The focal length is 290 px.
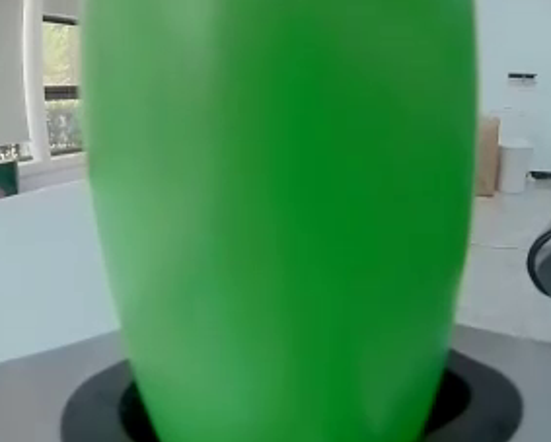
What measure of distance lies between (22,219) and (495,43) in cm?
348.1

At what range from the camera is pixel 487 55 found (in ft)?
7.022

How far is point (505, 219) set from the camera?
63.75 inches

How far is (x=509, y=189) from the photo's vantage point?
202.3 centimetres

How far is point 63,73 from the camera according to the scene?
7.784 feet

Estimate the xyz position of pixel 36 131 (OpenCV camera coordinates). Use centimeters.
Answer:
(-221.8, -73.6, 218.9)

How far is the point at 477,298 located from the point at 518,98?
2.422 meters

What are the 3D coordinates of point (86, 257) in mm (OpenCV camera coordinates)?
(-393, 88, 564)

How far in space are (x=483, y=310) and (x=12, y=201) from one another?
141.6 centimetres

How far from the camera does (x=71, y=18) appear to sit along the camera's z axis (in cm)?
219.5

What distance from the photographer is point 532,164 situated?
2309mm

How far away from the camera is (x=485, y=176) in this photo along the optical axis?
1971 mm

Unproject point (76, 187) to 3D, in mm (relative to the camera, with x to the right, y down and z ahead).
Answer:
(-453, -62, 598)

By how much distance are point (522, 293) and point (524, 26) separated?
268.0cm

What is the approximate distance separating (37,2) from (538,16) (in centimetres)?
477.0

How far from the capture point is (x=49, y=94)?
231.8 centimetres

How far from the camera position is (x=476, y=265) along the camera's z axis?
121.3 cm

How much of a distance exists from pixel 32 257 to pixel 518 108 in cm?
348.1
